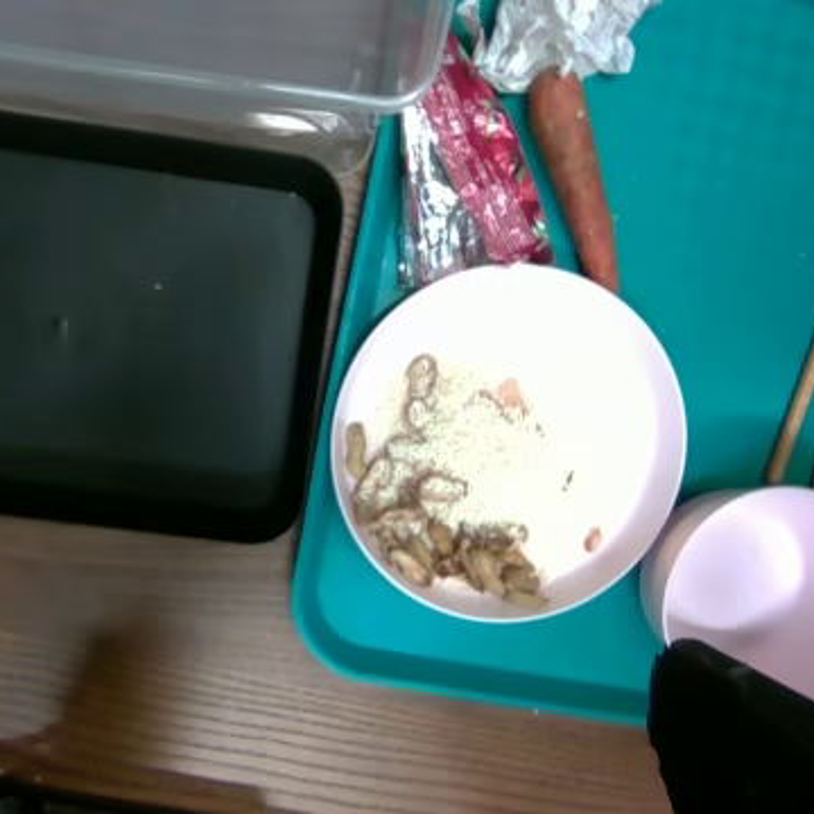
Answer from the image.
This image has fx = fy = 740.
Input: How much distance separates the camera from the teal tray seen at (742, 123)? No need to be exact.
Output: Roughly 39 cm.
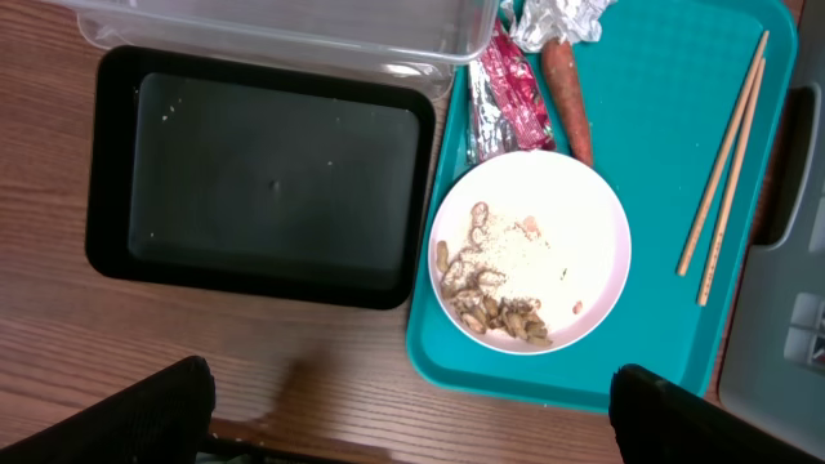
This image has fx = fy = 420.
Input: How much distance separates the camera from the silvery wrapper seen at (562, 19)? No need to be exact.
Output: Roughly 35 cm.
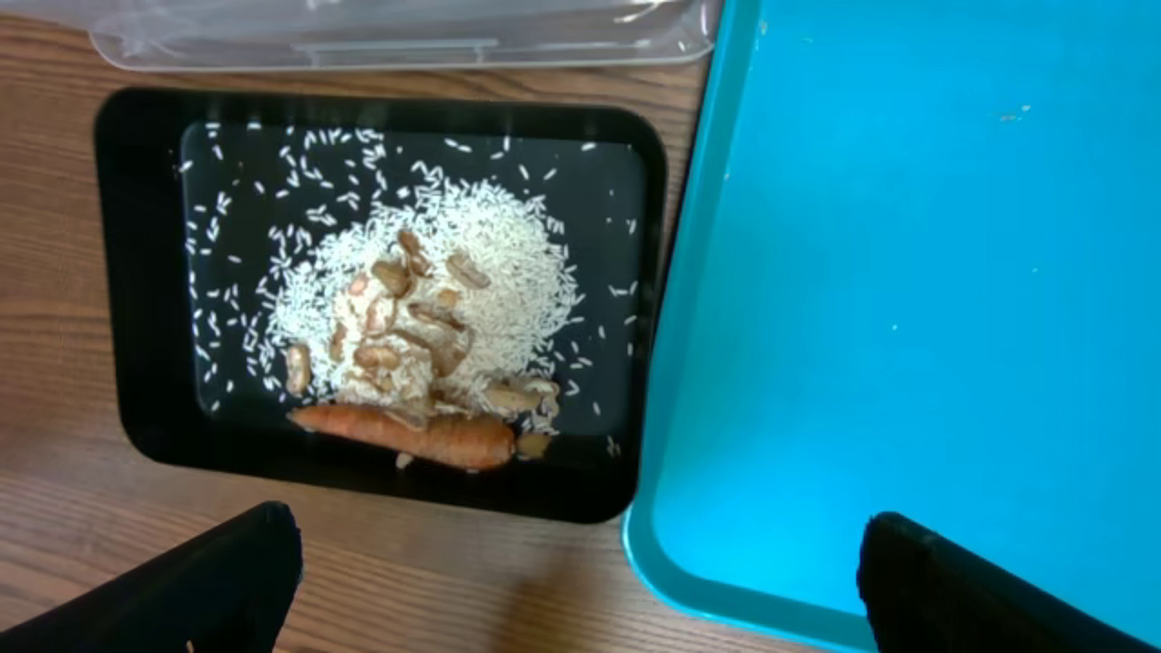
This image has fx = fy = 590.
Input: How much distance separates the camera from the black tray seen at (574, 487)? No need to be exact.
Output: Roughly 31 cm.
